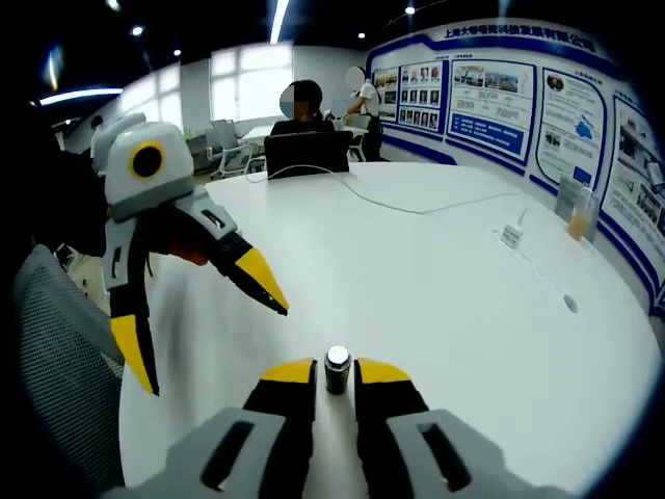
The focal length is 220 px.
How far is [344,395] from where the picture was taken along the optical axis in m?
0.14

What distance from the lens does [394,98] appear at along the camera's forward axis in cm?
289.7

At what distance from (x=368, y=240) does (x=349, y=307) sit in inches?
4.82

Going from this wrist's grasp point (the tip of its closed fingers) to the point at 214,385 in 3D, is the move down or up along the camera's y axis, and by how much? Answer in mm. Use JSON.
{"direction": "down", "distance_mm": 44}

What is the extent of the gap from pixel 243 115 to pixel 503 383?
4.75 m

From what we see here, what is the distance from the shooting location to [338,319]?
7.92 inches

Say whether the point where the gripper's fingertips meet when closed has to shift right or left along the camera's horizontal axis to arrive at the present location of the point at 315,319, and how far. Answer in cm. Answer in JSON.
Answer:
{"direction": "left", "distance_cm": 2.4}

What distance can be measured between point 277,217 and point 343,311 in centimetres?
22.3

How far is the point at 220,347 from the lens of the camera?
168 millimetres

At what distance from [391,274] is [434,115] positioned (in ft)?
9.92

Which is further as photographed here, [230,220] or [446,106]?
[446,106]

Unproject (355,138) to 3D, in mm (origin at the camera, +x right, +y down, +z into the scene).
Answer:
(195, -1172, 1938)

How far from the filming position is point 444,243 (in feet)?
1.00

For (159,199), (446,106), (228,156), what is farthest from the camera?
(446,106)

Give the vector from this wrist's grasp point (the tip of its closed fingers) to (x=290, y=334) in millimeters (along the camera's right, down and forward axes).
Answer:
(-45, 8, 61)

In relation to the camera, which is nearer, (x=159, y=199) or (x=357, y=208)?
(x=159, y=199)

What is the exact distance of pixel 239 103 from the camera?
10.407ft

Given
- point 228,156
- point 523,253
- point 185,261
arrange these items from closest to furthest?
point 185,261 → point 523,253 → point 228,156

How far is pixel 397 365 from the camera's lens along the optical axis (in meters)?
0.16

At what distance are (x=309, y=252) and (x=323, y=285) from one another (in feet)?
0.21

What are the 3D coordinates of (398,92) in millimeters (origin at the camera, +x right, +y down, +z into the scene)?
(1022, -2711, 2737)

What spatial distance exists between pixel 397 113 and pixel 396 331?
12.570 ft

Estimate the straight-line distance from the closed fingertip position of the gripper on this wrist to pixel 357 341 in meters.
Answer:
0.06

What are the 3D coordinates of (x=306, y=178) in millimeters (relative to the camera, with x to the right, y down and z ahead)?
(-78, -206, 541)

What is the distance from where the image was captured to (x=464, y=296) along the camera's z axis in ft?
0.72

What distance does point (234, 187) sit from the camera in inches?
20.05

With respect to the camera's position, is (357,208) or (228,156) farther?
(228,156)
